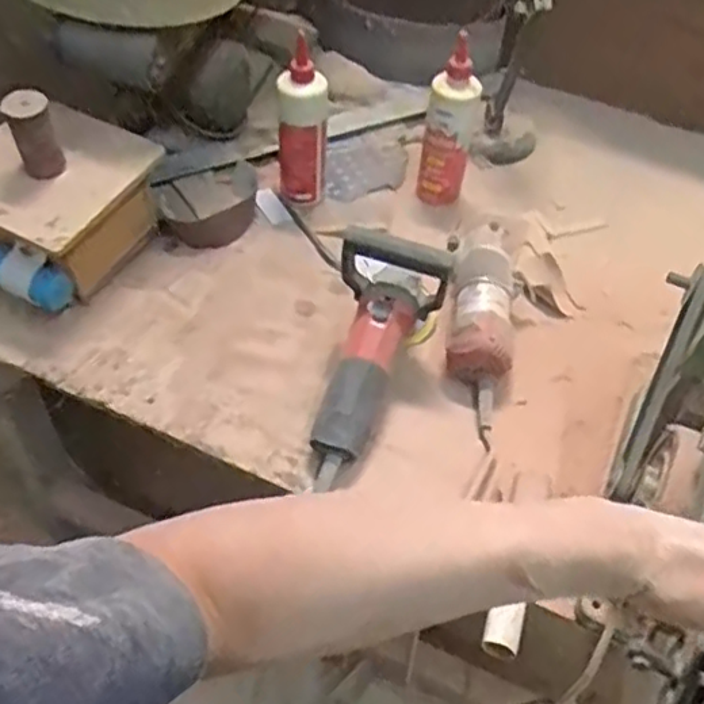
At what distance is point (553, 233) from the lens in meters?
1.063

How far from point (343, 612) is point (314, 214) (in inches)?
30.62

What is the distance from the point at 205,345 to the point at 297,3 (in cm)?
71.7

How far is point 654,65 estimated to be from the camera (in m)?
1.217

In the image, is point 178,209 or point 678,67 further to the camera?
point 678,67

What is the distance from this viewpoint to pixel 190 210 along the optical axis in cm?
104.5

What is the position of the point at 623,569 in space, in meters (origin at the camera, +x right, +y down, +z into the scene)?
(0.133, 0.106, 0.368)

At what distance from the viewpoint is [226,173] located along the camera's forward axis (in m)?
1.084

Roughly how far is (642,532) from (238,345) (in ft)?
2.047

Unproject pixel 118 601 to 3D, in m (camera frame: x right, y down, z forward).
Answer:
(-0.088, 0.094, 0.284)

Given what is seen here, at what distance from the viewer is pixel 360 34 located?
1216 mm

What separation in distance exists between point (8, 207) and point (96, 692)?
2.339 ft

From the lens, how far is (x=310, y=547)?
0.356 meters

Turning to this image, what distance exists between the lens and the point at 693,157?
1.213 m

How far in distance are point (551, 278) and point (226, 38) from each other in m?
0.572

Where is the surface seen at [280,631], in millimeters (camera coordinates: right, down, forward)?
(-33, 130, 351)

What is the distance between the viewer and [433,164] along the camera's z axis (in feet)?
3.395

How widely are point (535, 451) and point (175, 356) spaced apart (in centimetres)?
43.0

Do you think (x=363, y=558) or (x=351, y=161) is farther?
(x=351, y=161)

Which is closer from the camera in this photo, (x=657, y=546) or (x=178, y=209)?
(x=657, y=546)

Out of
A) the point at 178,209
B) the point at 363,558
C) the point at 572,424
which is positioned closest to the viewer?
the point at 363,558

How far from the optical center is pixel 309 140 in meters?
0.979

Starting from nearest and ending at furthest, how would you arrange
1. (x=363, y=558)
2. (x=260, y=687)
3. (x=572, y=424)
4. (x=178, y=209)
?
(x=363, y=558)
(x=572, y=424)
(x=178, y=209)
(x=260, y=687)
